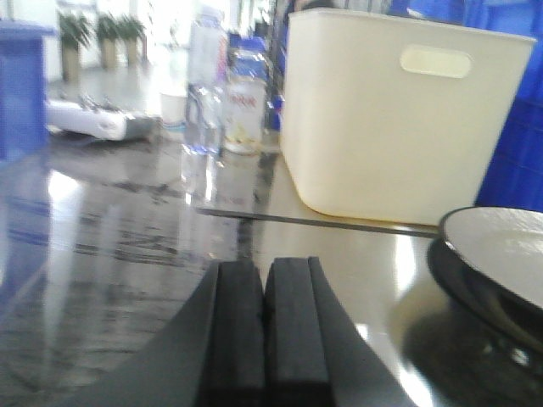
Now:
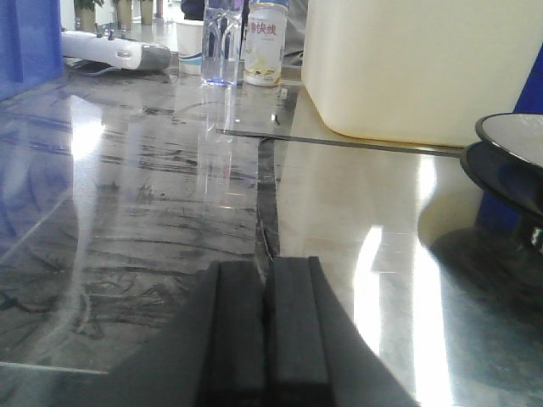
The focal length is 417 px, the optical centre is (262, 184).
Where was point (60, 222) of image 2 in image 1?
[36, 332]
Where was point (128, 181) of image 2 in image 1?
[106, 276]
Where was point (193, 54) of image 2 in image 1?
[176, 123]
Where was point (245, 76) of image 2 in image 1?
[227, 144]
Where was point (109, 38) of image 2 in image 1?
[95, 112]
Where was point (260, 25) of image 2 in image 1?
[241, 98]
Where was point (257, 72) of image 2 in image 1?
[238, 141]
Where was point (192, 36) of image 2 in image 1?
[175, 105]
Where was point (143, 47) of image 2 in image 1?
[128, 119]
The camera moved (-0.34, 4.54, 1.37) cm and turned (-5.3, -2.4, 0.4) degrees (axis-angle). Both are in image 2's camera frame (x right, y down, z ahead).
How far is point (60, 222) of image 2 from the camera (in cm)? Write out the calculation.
Same point in image 1: (36, 332)
Lens distortion: small
Corrected for the turn = (36, 332) rotated by (5.3, 2.4, -0.4) degrees = (65, 289)
Shift in y = 289 - 222 = 67 px
Pixels from centre = 289 - 184 = 105 px
Depth = (focal length * move down - pixels from centre * move ahead) / shift = (417 * 4.54 - 105 * 1.37) / 67 = (1893.18 - 143.85) / 67 = 1749.33 / 67 = 26.1 cm
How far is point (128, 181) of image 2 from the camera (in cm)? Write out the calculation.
Same point in image 1: (106, 276)
Lens distortion: small
Corrected for the turn = (106, 276) rotated by (5.3, 2.4, -0.4) degrees = (128, 236)
Shift in y = 236 - 181 = 55 px
Pixels from centre = 236 - 184 = 52 px
Depth = (focal length * move down - pixels from centre * move ahead) / shift = (417 * 4.54 - 52 * 1.37) / 55 = (1893.18 - 71.24) / 55 = 1821.94 / 55 = 33.1 cm
